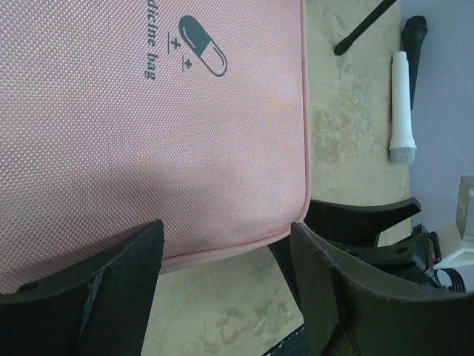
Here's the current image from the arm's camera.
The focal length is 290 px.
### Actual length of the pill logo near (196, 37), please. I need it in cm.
4

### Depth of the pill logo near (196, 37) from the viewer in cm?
16

